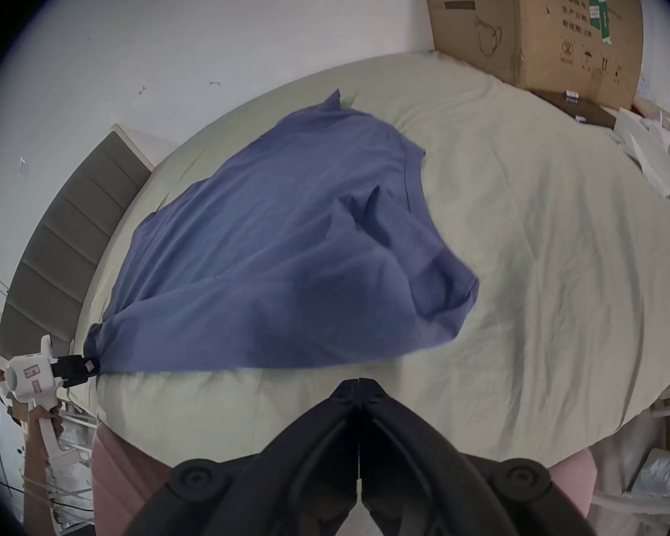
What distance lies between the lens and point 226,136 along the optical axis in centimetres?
59.2

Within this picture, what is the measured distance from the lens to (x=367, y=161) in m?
0.276

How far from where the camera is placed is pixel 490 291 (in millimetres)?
154

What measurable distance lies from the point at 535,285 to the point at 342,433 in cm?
18.0

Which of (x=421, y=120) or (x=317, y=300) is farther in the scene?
(x=421, y=120)

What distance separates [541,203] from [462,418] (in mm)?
219

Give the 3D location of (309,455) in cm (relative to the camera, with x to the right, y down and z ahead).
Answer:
(-0.8, 5.2, 5.2)

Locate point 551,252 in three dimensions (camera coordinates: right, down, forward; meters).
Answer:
(0.188, -0.018, 0.147)

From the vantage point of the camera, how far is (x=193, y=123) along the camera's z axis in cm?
87.9

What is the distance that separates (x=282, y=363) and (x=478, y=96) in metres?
0.526

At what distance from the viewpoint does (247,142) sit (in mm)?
476

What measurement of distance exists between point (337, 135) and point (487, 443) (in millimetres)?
417

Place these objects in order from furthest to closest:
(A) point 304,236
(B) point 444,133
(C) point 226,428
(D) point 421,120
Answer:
(D) point 421,120 > (B) point 444,133 > (A) point 304,236 > (C) point 226,428

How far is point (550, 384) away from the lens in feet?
0.338

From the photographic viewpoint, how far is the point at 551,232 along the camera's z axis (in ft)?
0.510

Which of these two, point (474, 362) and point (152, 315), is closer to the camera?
point (474, 362)

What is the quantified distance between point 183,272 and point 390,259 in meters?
0.289

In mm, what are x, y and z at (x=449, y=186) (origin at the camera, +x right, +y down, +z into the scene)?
(118, -88, 219)

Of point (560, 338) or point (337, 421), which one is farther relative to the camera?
point (560, 338)

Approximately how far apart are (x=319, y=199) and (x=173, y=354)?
0.816ft

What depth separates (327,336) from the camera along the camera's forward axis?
0.586ft

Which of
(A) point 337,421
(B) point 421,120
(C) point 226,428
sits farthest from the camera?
(B) point 421,120

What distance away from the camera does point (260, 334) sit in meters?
0.199
